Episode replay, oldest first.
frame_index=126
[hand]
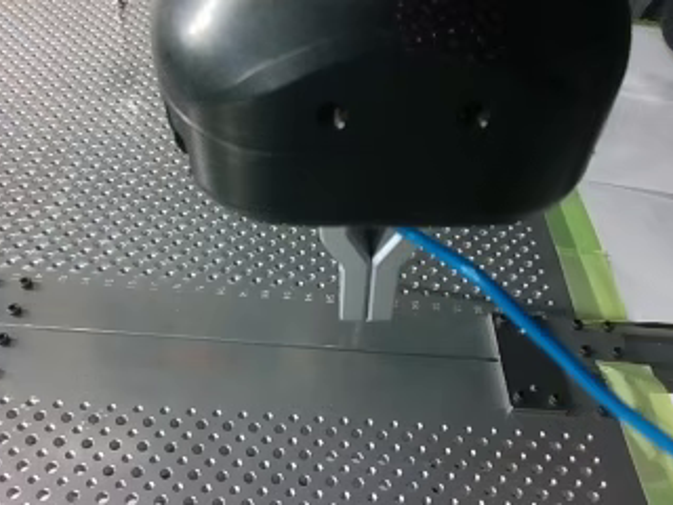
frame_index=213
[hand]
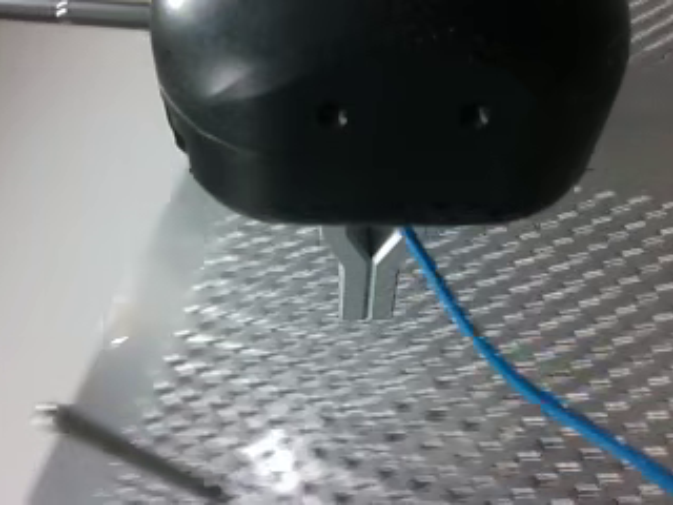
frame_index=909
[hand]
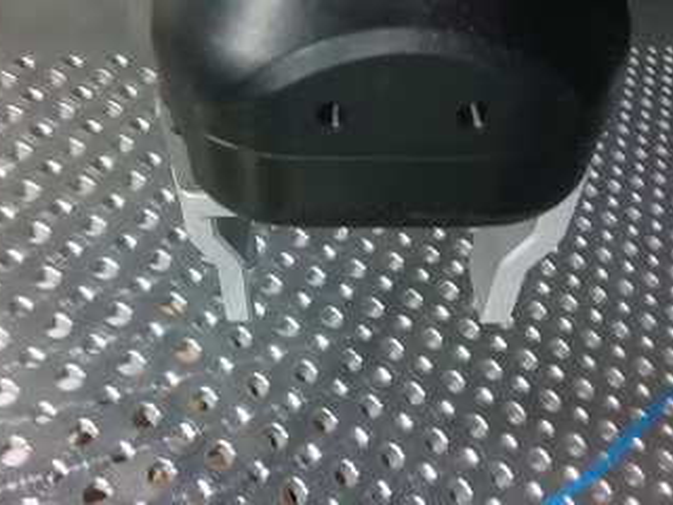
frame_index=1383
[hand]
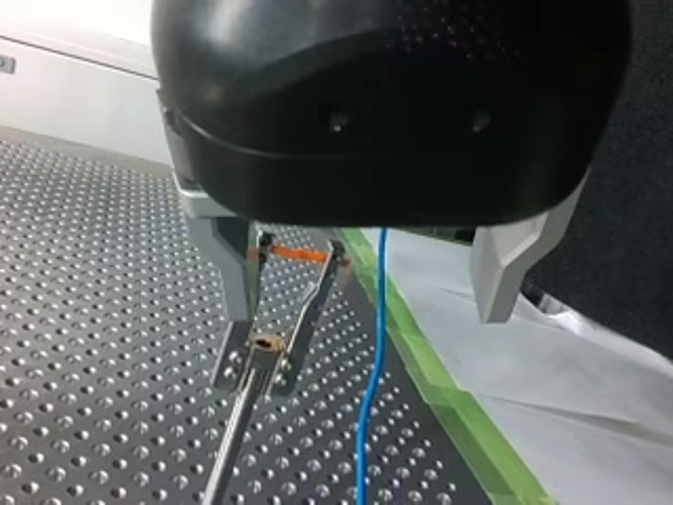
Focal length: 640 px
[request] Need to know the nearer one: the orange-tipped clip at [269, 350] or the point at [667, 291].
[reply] orange-tipped clip at [269, 350]
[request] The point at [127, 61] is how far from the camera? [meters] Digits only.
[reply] 1.189
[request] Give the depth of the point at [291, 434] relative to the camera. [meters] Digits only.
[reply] 0.391
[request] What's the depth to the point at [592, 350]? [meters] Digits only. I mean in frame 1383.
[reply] 0.756
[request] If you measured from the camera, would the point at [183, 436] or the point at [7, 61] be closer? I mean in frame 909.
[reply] point at [183, 436]
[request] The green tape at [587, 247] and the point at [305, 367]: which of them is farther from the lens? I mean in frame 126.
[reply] green tape at [587, 247]
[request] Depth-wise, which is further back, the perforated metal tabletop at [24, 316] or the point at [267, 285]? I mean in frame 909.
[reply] point at [267, 285]
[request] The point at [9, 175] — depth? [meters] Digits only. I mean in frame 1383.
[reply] 0.626
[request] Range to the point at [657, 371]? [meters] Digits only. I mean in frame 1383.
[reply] 0.748
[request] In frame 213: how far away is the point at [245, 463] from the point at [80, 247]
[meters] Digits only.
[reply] 0.226
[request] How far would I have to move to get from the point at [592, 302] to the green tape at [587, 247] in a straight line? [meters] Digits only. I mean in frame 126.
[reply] 0.077
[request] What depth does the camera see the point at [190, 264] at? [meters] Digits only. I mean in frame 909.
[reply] 0.249
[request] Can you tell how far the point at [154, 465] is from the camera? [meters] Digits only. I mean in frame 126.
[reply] 0.456
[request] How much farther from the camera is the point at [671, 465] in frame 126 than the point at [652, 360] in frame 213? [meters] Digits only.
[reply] 0.152
